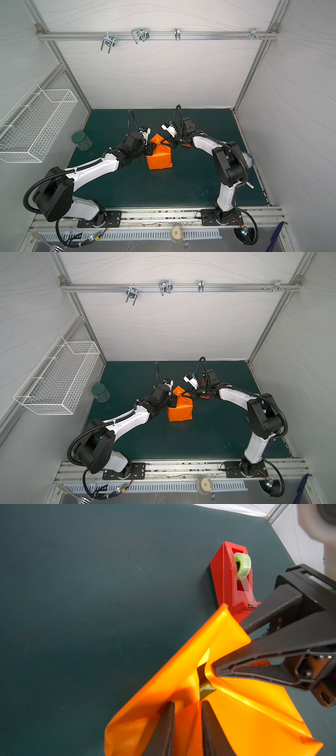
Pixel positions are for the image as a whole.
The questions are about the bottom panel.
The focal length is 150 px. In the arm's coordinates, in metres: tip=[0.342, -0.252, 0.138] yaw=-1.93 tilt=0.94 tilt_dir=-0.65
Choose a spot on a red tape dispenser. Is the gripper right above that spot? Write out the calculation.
Red tape dispenser: pixel (229, 578)
Going straight down, the gripper lands at: (184, 713)
Error right in the image: about 0.124 m
Error up in the image: about 0.207 m
Image right, in the arm's axes = (cos(yaw), sin(yaw)) = (cos(-1.93), sin(-1.93)) = (-0.352, -0.936)
Image up, in the arm's axes = (-sin(yaw), cos(yaw)) = (0.936, -0.352)
Move = error right * image right + error up * image up = 0.124 * (-0.352, -0.936) + 0.207 * (0.936, -0.352) = (0.150, -0.189) m
Goal = tip + move = (0.342, -0.252) + (0.150, -0.189) = (0.492, -0.441) m
Length of the move = sqrt(0.150^2 + (-0.189)^2) = 0.241 m
Lined up (within 0.02 m)? 0.241 >= 0.02, so no
